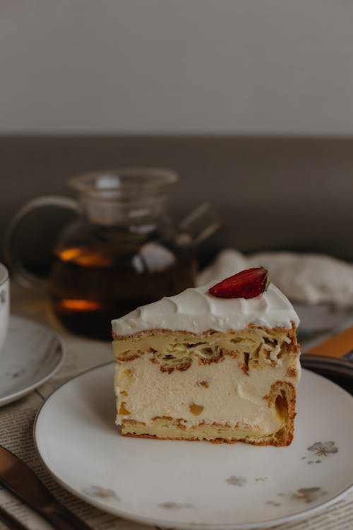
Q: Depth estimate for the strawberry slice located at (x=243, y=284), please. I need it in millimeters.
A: 547 mm
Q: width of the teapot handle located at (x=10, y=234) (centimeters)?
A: 4.9 cm
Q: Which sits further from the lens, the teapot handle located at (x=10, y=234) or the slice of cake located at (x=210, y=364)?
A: the teapot handle
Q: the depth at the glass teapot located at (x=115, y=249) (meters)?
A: 0.672 m
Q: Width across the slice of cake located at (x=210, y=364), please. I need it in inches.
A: 3.4 in
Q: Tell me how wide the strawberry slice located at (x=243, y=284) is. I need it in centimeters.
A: 1.5 cm
